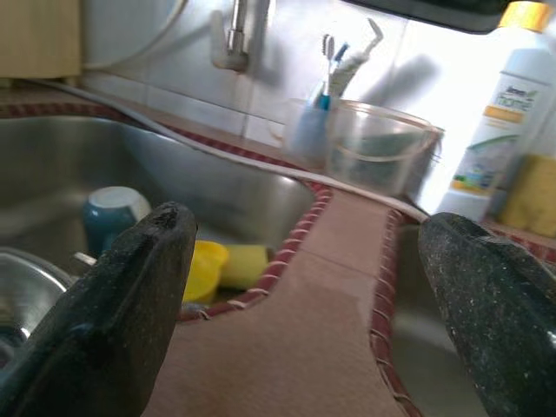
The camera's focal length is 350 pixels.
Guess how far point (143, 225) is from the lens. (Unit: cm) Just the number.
8.1

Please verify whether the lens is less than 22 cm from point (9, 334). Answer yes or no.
yes

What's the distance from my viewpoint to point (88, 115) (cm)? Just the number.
51.1

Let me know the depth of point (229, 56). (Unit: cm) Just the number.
46.2

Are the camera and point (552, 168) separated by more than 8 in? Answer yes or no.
yes

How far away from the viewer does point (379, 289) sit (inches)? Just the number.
9.7

